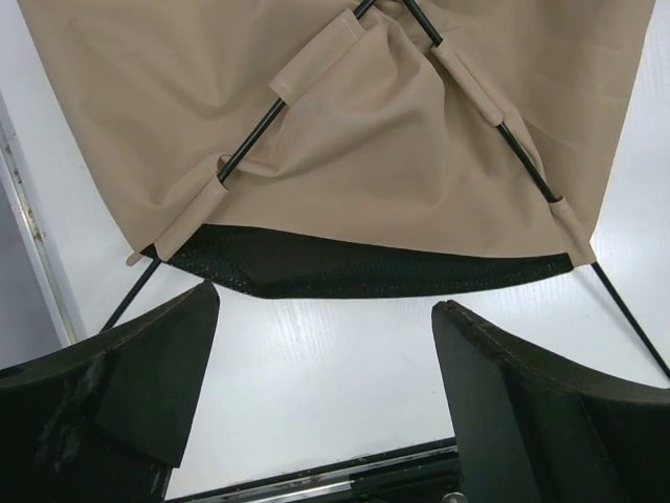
The camera's distance to the surface at 242,184 comes out to 31.2 cm.
The camera's distance to the surface at 9,267 comes out to 39.3 cm.
The camera's distance to the surface at 439,323 comes out to 13.7 cm.
The camera's distance to the surface at 395,154 comes out to 31.8 cm.
